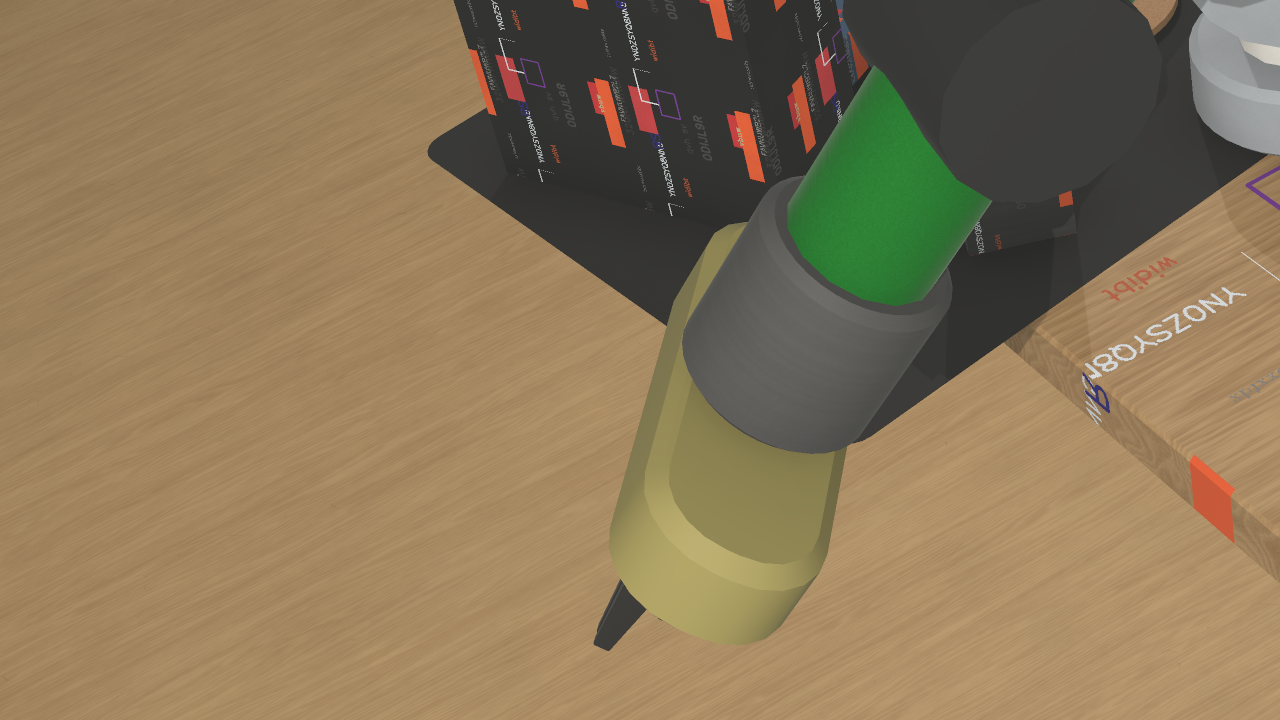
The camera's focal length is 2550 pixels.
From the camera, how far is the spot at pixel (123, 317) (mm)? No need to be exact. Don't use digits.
Two thousand four hundred seven millimetres.
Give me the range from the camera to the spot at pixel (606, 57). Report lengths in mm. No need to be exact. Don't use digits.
One thousand one hundred eleven millimetres.
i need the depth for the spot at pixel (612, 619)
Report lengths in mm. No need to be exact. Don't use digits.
Seven hundred thirty-four millimetres.
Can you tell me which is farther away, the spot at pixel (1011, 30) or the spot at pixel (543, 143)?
The spot at pixel (543, 143).
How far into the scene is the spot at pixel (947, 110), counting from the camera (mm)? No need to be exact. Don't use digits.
Five hundred sixty-seven millimetres.
